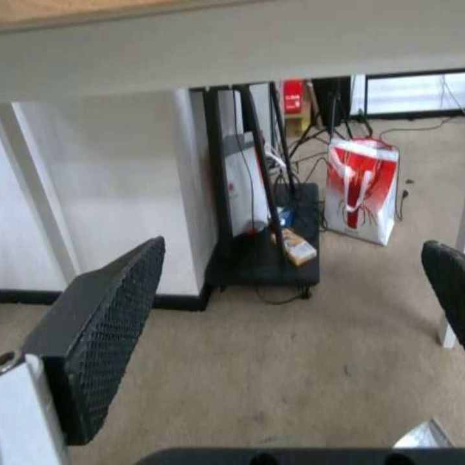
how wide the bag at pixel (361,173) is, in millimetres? Around 277 mm across.
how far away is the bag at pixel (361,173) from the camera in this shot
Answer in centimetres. Roughly 125.7 cm.
